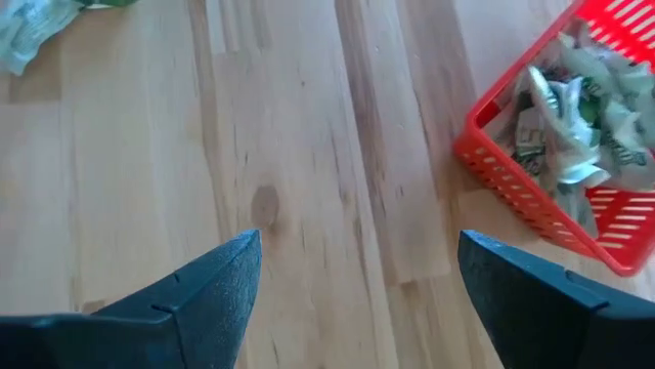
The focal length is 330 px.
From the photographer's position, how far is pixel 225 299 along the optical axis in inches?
3.09

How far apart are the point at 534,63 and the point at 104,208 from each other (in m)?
0.277

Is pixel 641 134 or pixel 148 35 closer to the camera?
pixel 641 134

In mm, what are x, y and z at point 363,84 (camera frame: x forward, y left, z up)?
(225, -20, 69)

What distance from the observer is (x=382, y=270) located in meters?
0.207

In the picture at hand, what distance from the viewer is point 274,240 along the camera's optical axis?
8.05 inches

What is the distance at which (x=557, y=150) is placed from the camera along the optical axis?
178mm

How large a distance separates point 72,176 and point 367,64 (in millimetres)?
200

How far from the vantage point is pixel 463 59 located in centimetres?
23.4

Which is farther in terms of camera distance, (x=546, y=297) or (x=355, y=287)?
(x=355, y=287)

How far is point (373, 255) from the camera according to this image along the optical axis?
0.208 m

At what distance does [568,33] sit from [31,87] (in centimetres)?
33.3

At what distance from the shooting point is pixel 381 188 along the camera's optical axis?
0.215 m

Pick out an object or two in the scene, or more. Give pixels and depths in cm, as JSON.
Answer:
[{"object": "basket", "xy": [554, 163], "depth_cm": 17.9}]

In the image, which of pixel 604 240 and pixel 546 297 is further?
pixel 604 240

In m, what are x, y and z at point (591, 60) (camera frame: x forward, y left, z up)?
(0.189, -0.148, 0.072)

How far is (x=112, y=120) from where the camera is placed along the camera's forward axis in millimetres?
207

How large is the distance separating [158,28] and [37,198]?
0.424 feet
